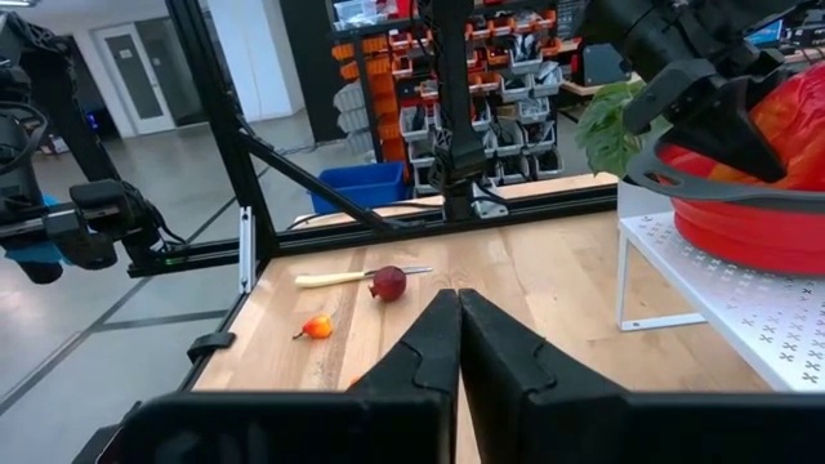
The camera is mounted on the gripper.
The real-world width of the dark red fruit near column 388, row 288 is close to 4 centimeters.
